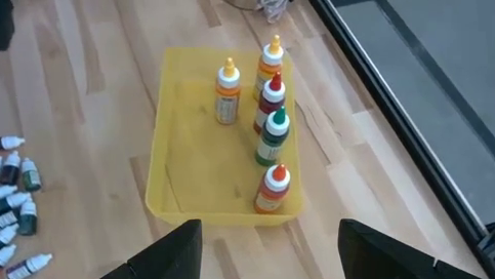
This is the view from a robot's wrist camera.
Q: Are both of these false from the camera's view: 'the vials @ (7, 207) is right of the gripper' and 'the gripper is left of the vials @ (7, 207)'?
A: yes
Q: Sweeping right in the camera image, does the gripper travel away from or toward the vials @ (7, 207)?
A: away from
